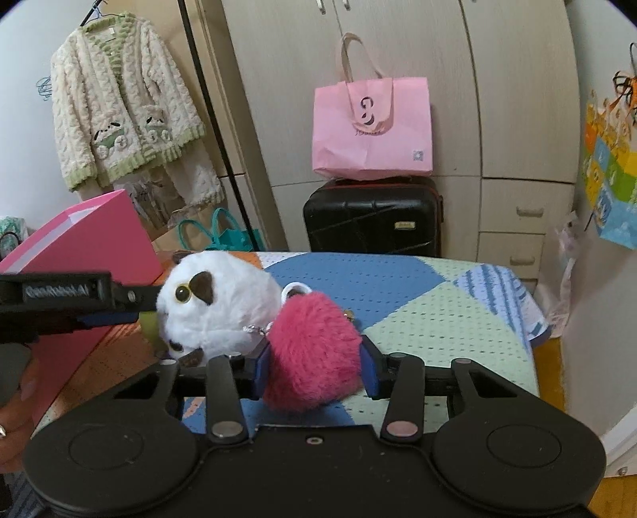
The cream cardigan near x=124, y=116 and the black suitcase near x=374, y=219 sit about 34.9 inches from each other.
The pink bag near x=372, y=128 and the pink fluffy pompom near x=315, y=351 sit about 27.5 inches from each other.
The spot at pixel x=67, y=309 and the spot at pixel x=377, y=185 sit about 29.5 inches from each other.
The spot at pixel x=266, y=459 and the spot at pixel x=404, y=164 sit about 28.6 inches from each other.
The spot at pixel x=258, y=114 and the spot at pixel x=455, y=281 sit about 35.0 inches from each other.
